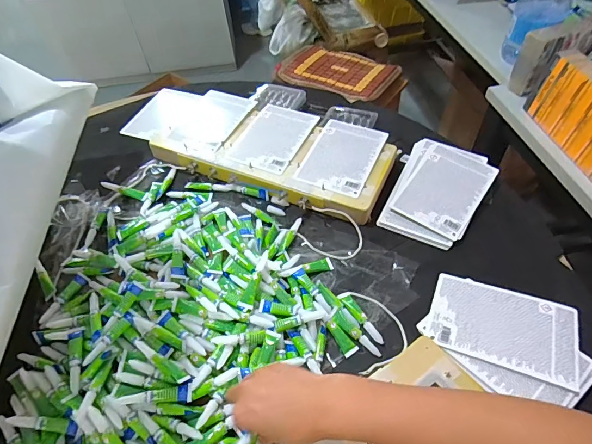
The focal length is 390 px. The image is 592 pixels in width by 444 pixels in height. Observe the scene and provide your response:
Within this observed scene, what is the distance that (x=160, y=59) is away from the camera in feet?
7.491

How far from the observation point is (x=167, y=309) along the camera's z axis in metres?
0.514

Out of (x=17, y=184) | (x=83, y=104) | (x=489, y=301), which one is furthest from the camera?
(x=83, y=104)

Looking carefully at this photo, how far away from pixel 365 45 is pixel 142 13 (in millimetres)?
1373

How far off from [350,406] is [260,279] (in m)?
0.225

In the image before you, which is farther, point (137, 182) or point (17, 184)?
point (137, 182)

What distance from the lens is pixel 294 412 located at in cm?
34.0

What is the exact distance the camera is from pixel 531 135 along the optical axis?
74.5 cm

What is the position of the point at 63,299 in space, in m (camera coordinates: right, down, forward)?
(-0.327, 0.109, 0.547)

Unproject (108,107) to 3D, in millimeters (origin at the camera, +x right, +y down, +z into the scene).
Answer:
(-432, -263, 894)

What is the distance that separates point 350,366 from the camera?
48.8 cm

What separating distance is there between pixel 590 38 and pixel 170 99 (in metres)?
0.847

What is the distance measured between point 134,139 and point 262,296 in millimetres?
468

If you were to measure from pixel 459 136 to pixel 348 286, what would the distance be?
1367mm

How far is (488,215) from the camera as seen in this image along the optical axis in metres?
0.622

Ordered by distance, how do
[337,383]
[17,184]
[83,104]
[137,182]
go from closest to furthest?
[337,383]
[17,184]
[83,104]
[137,182]

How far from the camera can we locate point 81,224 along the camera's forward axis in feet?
2.106

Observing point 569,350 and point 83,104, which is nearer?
point 569,350

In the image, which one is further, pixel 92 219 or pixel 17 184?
pixel 92 219

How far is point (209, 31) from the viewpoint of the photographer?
2.229 metres

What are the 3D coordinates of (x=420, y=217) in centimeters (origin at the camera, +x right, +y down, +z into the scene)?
(19.6, -0.7, 60.9)

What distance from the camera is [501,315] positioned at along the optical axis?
0.497m

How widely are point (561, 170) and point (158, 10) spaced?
218.0 centimetres
